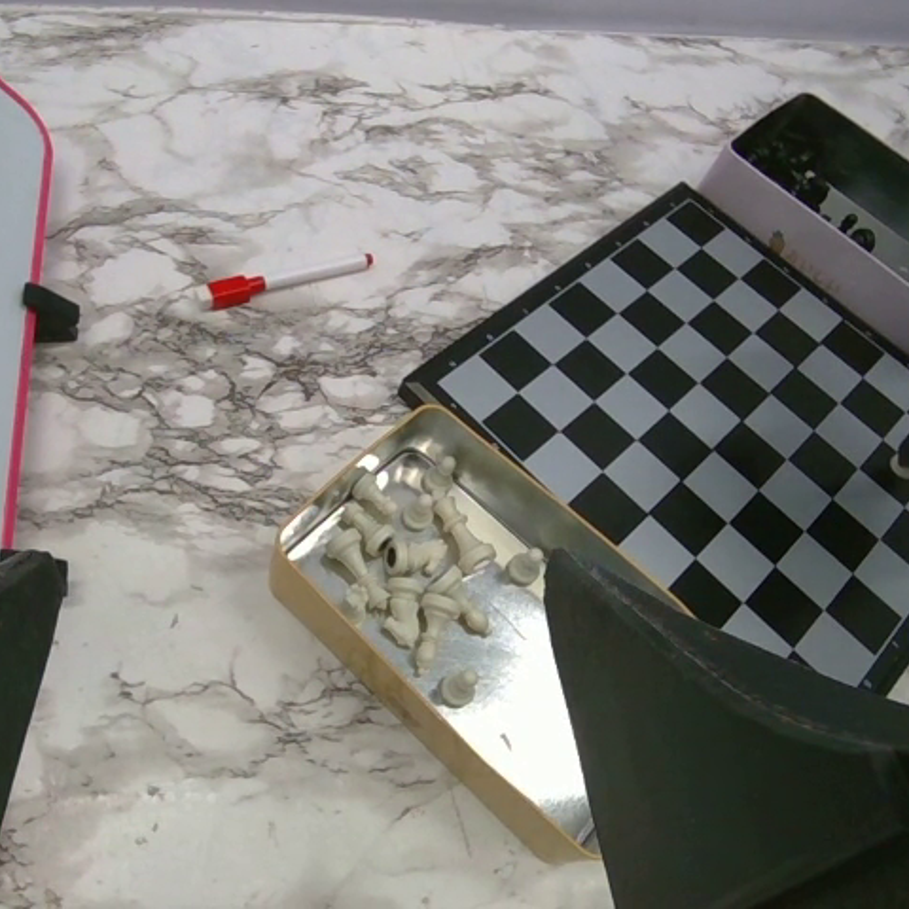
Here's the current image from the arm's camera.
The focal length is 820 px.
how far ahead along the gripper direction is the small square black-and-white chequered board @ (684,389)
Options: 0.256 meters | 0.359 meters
0.256 meters
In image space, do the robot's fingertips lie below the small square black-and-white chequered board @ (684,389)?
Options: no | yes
yes
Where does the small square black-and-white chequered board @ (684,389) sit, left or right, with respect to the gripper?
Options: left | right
right
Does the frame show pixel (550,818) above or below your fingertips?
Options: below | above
below
